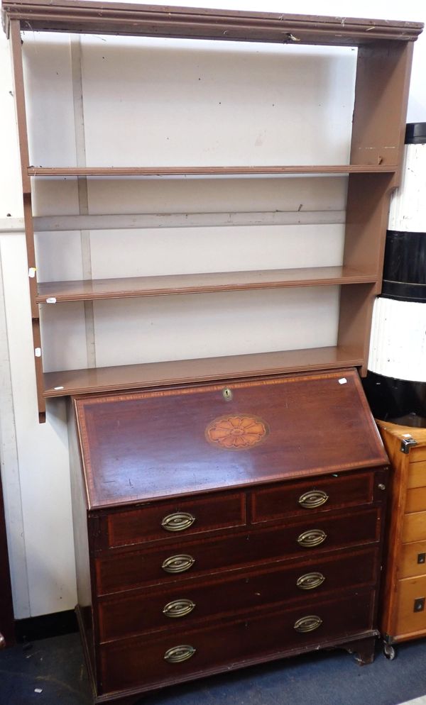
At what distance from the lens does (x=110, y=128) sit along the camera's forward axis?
212cm

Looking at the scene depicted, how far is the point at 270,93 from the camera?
2.25 m

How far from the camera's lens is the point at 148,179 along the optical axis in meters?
2.19

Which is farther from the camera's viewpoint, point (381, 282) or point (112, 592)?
point (381, 282)

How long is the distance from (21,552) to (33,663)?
15.9 inches

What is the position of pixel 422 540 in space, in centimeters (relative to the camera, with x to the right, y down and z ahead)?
(77, 69, 227)

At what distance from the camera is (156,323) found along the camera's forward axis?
2.31 m

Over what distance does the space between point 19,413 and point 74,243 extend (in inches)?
25.5

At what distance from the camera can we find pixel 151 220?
7.29 ft

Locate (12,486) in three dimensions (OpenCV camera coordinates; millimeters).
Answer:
(-743, 496, 2291)

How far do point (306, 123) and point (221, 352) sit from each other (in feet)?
3.02

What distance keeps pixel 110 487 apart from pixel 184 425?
1.07ft

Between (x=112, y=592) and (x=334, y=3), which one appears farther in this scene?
(x=334, y=3)

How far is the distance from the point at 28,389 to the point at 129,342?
40cm

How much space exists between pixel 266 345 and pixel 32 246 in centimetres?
101

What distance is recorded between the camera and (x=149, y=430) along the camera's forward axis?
6.65 feet

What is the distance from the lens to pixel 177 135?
7.20ft

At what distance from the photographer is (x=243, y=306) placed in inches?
94.3

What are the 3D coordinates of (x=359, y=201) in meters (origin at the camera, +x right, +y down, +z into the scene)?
(0.55, -0.57, 2.33)

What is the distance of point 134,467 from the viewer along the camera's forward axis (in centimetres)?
194

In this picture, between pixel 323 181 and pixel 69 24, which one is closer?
pixel 69 24
